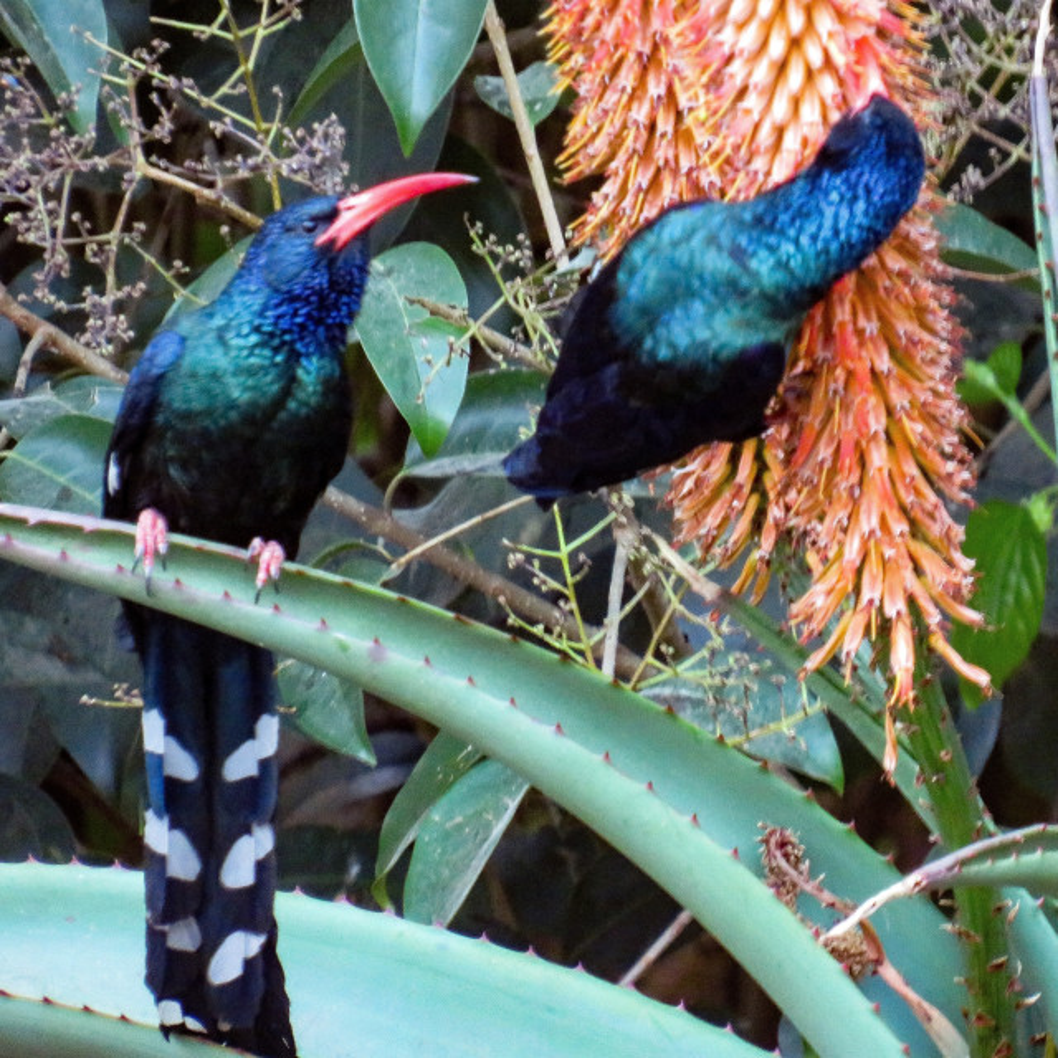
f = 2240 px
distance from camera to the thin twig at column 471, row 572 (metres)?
roughly 0.913 metres
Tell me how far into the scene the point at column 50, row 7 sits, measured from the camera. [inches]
roughly 32.4 inches
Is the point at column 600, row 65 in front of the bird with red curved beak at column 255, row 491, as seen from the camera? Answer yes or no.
yes
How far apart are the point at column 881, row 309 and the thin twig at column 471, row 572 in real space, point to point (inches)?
roughly 13.5 inches
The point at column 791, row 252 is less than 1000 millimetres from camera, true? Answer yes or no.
yes
